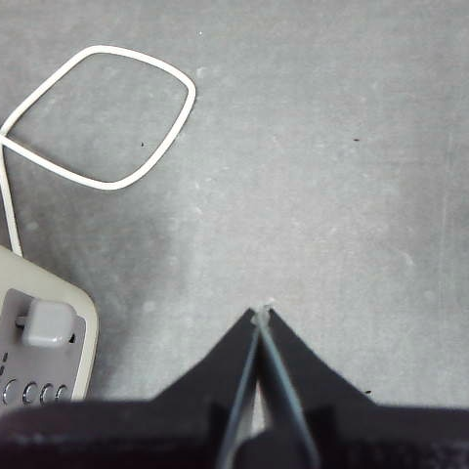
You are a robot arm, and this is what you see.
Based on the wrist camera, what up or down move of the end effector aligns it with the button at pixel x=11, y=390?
That's 113 mm down, gripper frame.
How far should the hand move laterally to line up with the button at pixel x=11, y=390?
Around 154 mm to the left.
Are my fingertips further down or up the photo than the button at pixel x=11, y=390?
The fingertips are further up in the photo.
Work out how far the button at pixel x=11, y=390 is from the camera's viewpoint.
268 mm from the camera.
